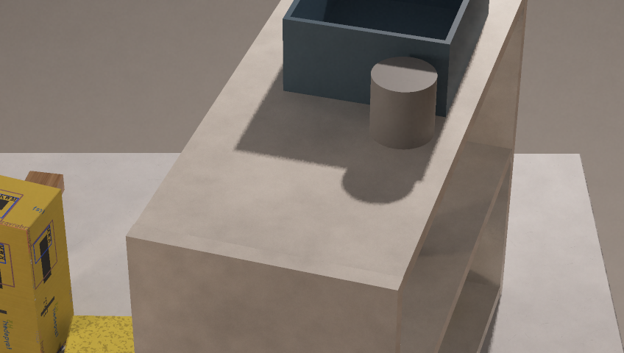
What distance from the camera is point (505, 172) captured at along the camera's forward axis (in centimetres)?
176.6

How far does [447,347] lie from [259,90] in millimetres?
423

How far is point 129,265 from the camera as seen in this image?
137.5 cm

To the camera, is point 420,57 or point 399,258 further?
point 420,57

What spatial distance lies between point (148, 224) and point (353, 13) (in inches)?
14.46

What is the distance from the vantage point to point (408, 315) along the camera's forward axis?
5.140 ft

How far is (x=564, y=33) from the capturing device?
151.14 inches

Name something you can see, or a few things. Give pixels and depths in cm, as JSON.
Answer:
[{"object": "cylinder", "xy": [402, 102], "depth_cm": 142.8}]

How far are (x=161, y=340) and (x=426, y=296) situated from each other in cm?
29.0

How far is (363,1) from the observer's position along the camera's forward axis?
165.2 centimetres

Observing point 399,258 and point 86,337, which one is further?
point 86,337

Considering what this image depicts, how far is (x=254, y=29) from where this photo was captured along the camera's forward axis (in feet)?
12.62

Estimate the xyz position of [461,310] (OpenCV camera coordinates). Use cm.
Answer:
(16.1, 14.5, 185.8)

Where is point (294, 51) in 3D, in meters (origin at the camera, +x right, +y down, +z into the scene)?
(-0.015, -0.109, 1.502)

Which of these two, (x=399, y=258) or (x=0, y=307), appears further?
(x=0, y=307)

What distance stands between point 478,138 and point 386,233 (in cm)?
44.7

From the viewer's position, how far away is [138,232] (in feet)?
4.47

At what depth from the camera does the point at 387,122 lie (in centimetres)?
144.4
